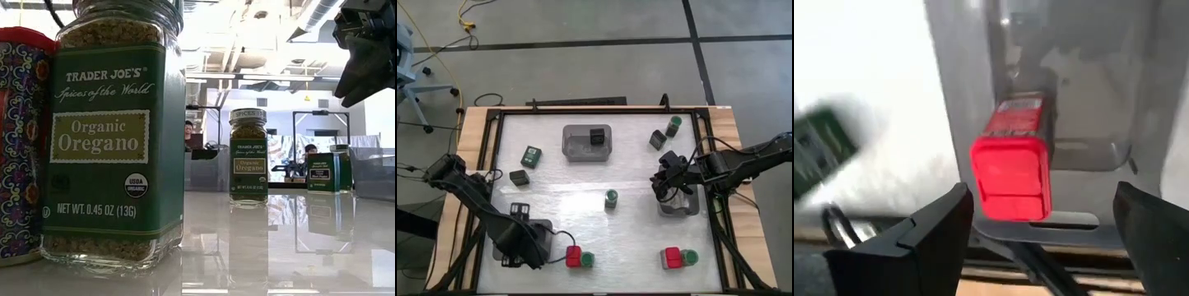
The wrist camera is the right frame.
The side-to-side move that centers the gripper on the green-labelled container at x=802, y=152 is 20.2 centimeters left.
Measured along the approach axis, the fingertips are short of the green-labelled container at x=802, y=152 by 12.3 centimeters.
